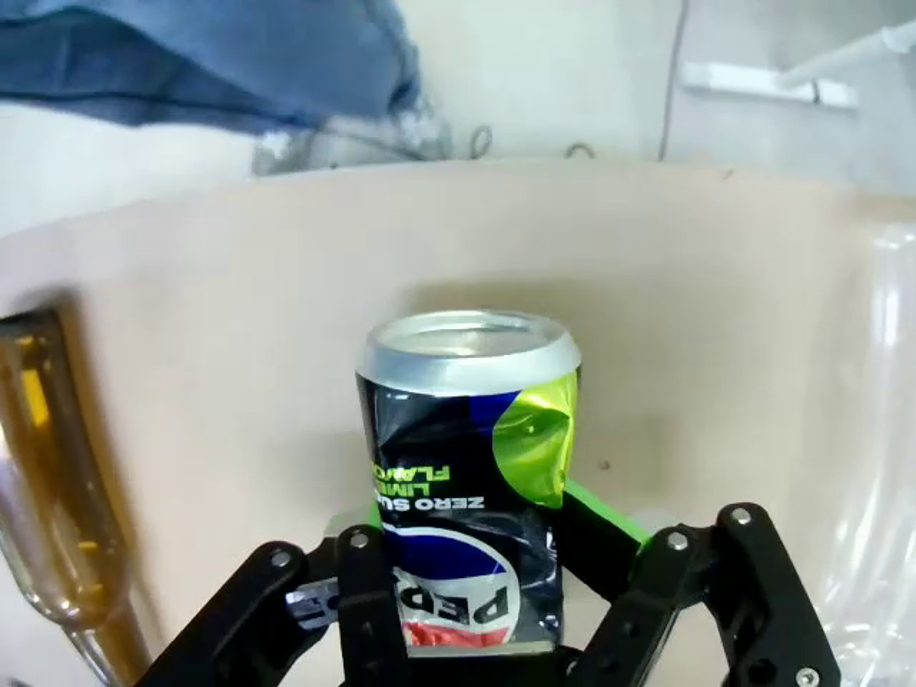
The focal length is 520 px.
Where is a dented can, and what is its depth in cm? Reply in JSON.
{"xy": [468, 392], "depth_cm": 10.3}
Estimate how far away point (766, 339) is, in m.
0.151
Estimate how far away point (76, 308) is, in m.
0.159
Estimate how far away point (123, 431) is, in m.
0.168
